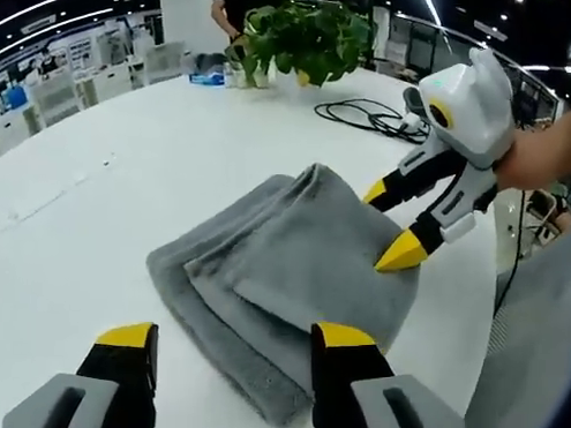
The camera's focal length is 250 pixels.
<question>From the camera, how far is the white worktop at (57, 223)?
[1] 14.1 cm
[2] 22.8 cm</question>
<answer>2</answer>
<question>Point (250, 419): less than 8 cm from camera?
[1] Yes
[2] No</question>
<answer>2</answer>
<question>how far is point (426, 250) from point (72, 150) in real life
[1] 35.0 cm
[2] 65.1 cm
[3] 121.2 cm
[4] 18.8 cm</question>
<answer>2</answer>
